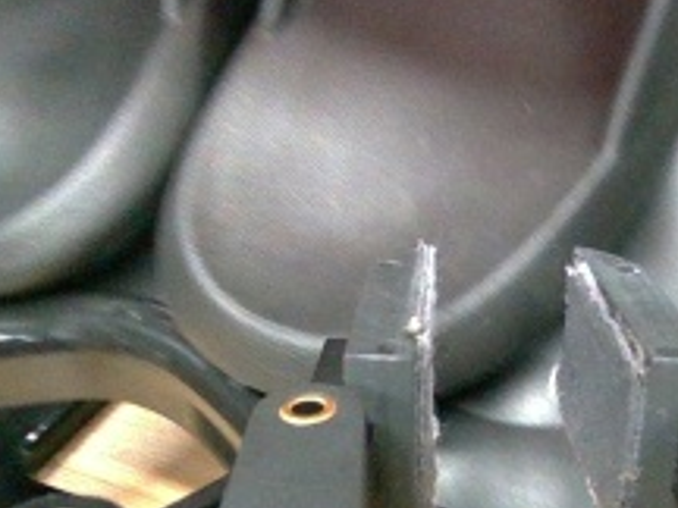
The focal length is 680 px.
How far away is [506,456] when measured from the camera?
125 mm

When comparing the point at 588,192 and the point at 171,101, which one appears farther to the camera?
the point at 171,101

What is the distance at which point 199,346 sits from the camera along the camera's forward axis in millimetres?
148

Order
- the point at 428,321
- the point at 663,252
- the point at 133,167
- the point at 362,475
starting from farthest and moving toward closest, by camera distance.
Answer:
the point at 133,167 → the point at 663,252 → the point at 428,321 → the point at 362,475

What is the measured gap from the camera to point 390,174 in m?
0.164

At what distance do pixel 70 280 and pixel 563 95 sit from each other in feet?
0.400

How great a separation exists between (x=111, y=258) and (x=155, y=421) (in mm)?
136

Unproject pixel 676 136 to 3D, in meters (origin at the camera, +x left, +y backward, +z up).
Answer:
(-0.079, -0.151, 0.028)

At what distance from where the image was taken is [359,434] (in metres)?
0.068

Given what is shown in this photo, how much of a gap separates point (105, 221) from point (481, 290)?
0.085 meters

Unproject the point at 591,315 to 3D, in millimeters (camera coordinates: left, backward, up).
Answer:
(-33, -86, -8)

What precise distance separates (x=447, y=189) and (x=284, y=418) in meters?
0.098

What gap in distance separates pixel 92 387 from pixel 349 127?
84 mm

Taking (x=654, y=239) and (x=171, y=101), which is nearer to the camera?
(x=654, y=239)

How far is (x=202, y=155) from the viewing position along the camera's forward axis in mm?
174

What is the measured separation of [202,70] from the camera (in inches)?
7.07

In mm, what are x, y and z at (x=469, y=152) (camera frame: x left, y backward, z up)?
(-32, -162, 24)

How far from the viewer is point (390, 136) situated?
169 millimetres

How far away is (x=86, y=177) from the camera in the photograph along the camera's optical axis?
0.535 ft

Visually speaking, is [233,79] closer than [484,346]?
No

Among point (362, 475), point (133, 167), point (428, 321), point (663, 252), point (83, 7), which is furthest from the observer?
point (83, 7)

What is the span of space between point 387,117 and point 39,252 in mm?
84

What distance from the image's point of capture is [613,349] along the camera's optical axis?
0.077 m
